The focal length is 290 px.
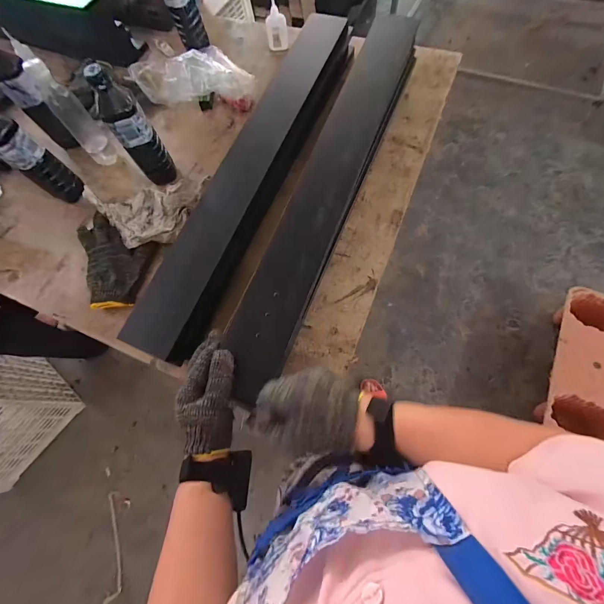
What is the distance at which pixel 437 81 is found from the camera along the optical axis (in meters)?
0.63

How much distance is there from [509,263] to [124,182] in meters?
1.40

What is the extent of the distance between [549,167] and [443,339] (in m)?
1.04

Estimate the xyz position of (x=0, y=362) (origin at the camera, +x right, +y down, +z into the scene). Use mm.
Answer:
(-979, 196, 940)

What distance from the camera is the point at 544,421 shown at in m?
0.97

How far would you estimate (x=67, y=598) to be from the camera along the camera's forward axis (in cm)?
99.5

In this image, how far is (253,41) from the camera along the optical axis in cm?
75.2

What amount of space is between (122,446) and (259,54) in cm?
137.9

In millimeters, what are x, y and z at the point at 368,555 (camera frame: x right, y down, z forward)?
(43, 164, 188)

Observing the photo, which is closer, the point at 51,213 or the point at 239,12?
the point at 51,213

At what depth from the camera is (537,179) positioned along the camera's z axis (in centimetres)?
144.7

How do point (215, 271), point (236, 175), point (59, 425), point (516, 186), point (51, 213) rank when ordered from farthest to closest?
1. point (516, 186)
2. point (59, 425)
3. point (51, 213)
4. point (236, 175)
5. point (215, 271)

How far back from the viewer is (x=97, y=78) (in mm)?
432

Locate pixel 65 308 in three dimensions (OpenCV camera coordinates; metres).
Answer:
(-0.425, 0.012, 0.520)

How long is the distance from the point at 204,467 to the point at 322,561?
0.623 ft

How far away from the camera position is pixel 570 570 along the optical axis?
0.13 meters

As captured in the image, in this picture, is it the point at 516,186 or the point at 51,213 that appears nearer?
the point at 51,213

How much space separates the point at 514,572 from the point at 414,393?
3.440ft

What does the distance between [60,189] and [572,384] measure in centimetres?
156.6

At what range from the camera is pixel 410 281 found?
4.175 feet

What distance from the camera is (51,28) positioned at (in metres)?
0.73

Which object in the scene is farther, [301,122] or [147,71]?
[147,71]

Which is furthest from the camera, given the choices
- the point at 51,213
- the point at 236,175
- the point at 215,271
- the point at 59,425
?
the point at 59,425
